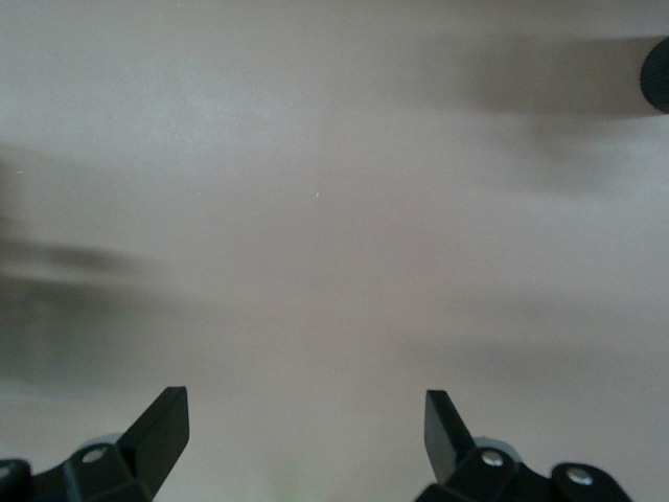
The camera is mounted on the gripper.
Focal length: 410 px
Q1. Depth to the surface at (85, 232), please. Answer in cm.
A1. That's 61.1 cm.

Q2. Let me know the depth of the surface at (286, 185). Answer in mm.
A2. That's 574 mm.

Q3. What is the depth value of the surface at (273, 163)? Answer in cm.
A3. The depth is 57.0 cm.

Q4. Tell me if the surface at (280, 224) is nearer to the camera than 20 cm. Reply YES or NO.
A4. NO

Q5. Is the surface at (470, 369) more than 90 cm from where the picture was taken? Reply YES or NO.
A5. NO

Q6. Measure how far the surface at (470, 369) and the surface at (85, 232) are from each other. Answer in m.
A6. roughly 0.617 m

